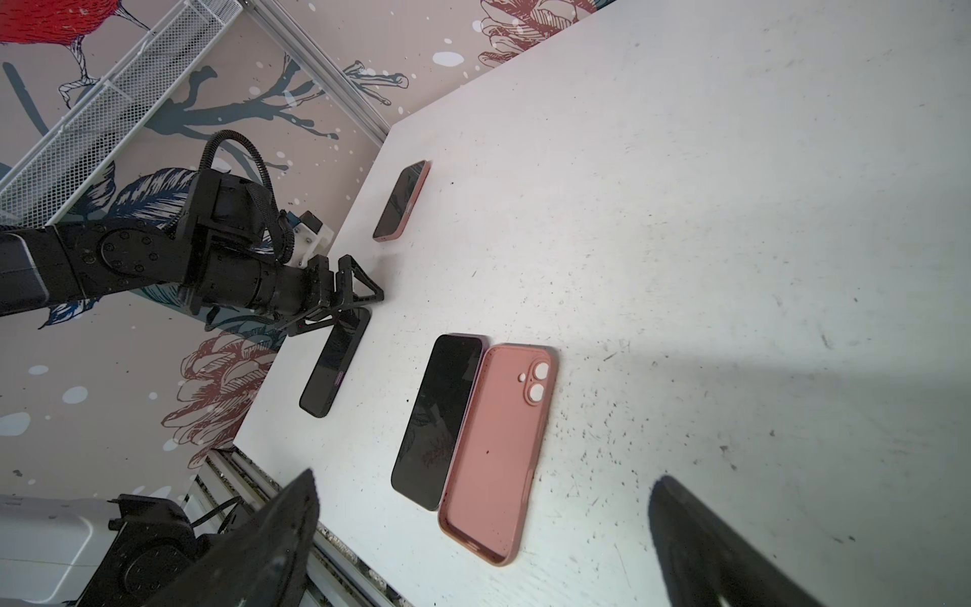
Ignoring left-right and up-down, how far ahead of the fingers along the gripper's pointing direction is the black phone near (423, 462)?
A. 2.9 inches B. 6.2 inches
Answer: B.
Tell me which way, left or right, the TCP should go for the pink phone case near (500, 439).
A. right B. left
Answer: A.
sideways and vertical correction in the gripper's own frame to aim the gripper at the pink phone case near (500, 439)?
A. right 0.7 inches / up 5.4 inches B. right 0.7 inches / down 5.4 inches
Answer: B.
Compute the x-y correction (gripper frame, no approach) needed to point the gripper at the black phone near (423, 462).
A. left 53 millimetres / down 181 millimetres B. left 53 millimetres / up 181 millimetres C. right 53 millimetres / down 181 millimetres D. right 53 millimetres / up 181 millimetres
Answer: A.
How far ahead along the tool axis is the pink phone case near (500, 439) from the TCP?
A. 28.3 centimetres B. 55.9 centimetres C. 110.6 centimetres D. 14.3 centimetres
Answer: D.
